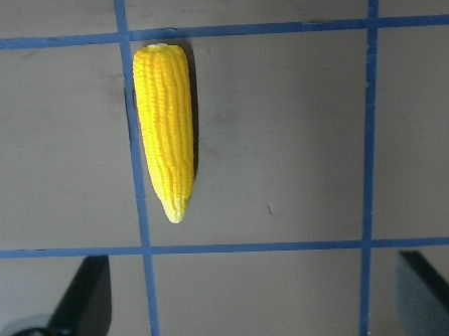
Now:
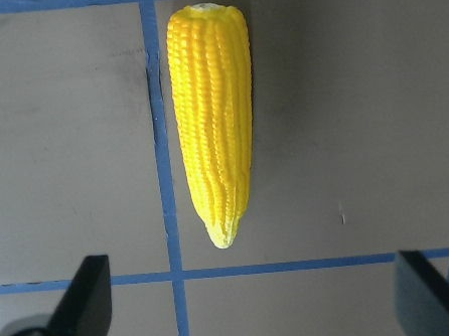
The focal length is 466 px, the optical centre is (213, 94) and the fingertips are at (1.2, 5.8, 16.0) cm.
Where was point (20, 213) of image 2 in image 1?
[35, 192]
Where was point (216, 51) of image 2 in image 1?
[161, 73]
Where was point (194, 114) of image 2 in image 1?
[148, 115]
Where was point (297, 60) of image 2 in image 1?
[227, 85]
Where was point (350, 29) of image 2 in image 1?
[263, 64]
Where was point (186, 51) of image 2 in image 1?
[142, 72]
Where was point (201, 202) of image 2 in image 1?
[157, 182]
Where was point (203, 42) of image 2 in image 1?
[153, 66]
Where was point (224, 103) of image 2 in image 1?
[167, 107]
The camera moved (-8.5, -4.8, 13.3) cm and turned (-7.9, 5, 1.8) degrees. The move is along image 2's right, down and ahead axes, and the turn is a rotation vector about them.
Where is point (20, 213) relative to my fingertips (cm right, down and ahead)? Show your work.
In image 1: (35, 192)
Lens distortion: small
Corrected for the turn = (35, 192) rotated by (7.9, -5, -1.8) degrees = (-7, 135)
Shift in y = 135 − 213 = -78 px
Pixels from centre = 135 − 94 = 41 px
Depth = (focal length × move down − pixels from centre × move ahead) / shift = (466 × (-4.8) − 41 × 13.3) / (-78) = (-2236.8 − 545.3) / (-78) = -2782.1 / (-78) = 35.7 cm
Right of the camera = (x − centre x) × depth / focal length = (20 − 213) × 35.7 / 466 = -14.8 cm
Down from the camera = (y − centre y) × depth / focal length = (213 − 94) × 35.7 / 466 = 9.1 cm
Offset = (right, down, depth) − fingertips = (-14.8, 9.1, 35.7) − (1.2, 5.8, 16.0) = (-16.0, 3.3, 19.7) cm
Between the fingers? no
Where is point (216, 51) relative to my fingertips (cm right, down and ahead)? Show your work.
In image 1: (161, 73)
Lens distortion: small
Corrected for the turn = (161, 73) rotated by (7.9, -5, -1.8) degrees = (116, 9)
Shift in x = 116 − 216 = -100 px
Pixels from centre = 116 − 213 = -97 px
Depth = (focal length × move right − pixels from centre × move ahead) / shift = (466 × (-8.5) − (-97) × 13.3) / (-100) = (-3961 − (-1290.1)) / (-100) = -2670.9 / (-100) = 26.7 cm
Right of the camera = (x − centre x) × depth / focal length = (216 − 213) × 26.7 / 466 = 0.2 cm
Down from the camera = (y − centre y) × depth / focal length = (51 − 94) × 26.7 / 466 = -2.5 cm
Offset = (right, down, depth) − fingertips = (0.2, -2.5, 26.7) − (1.2, 5.8, 16.0) = (-1.0, -8.3, 10.7) cm
Between the fingers? no
